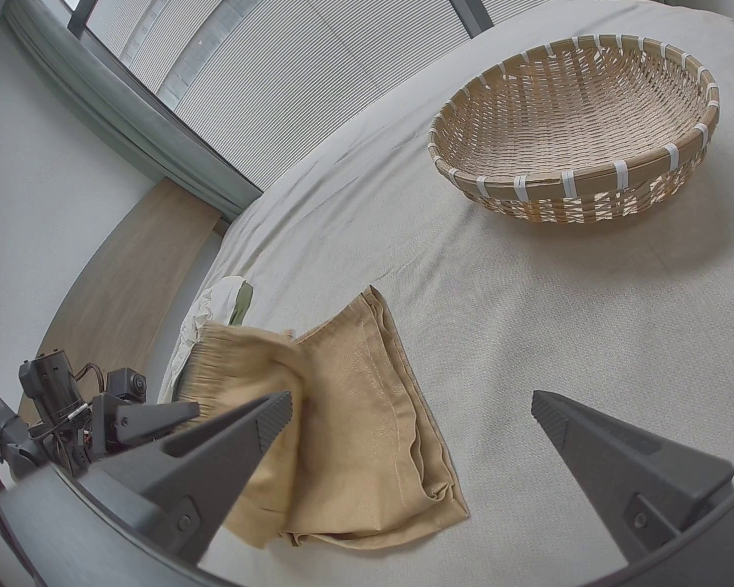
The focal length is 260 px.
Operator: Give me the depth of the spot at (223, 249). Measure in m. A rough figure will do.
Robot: About 1.15 m
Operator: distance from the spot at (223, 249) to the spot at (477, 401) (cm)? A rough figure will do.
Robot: About 126 cm
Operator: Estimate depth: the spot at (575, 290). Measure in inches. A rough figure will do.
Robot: About 6 in
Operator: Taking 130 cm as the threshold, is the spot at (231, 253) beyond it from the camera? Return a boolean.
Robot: False
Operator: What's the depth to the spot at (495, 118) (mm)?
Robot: About 251 mm
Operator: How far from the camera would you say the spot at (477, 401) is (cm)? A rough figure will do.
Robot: About 17 cm
